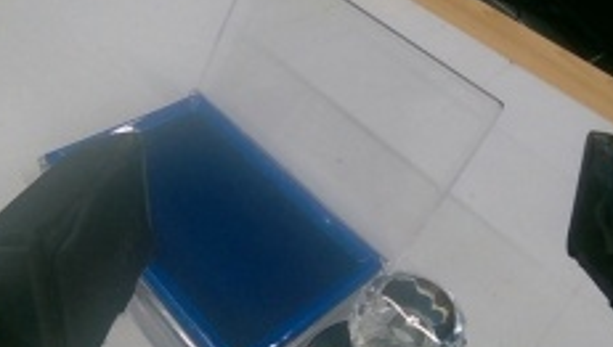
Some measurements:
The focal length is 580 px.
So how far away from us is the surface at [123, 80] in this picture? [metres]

Close to 0.322 metres.

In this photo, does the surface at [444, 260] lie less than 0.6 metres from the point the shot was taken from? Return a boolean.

true

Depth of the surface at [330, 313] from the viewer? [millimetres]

231 millimetres or so.

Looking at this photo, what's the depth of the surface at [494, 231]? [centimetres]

29.4 centimetres or so.

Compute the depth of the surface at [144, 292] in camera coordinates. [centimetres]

It's roughly 22.5 centimetres from the lens.

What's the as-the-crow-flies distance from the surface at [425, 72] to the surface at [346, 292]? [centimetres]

Somewhere around 9.5 centimetres.

